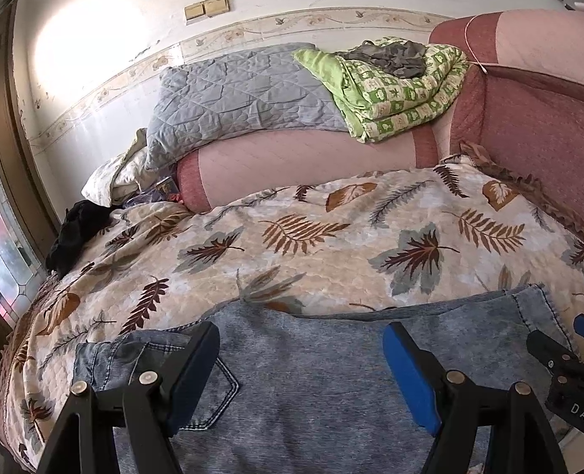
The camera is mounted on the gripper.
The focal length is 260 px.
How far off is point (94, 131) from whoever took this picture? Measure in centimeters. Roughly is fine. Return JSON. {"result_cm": 83}
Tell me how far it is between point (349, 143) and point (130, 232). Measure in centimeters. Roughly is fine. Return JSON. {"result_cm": 66}
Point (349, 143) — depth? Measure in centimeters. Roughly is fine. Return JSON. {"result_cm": 66}
